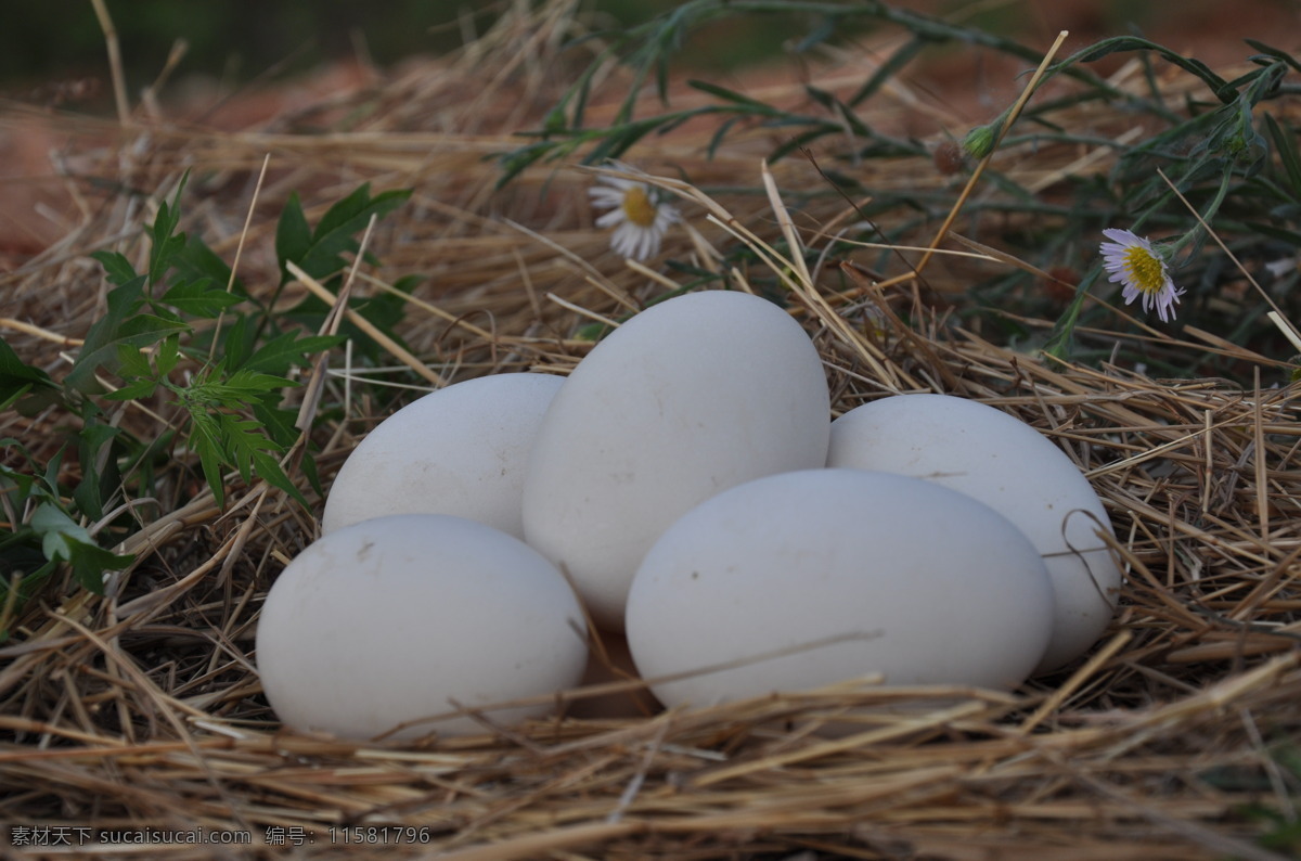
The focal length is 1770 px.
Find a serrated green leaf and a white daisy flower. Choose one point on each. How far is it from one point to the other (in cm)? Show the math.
Serrated green leaf: pixel (118, 339), depth ≈ 38.0 cm
White daisy flower: pixel (1140, 272), depth ≈ 39.0 cm
Difference across the image ≈ 22.3 cm
Depth difference = 39.0 - 38.0 = 1.0 cm
Distance = √(difference across the image² + depth difference²) = √(22.3² + 1.0²) = 22.3 cm
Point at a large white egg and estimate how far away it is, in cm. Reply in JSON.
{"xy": [838, 591], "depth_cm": 31.7}
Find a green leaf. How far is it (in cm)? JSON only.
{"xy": [1163, 52], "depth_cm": 38.4}
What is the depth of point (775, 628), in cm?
31.7
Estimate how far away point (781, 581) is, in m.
0.32
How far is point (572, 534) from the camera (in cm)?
35.1
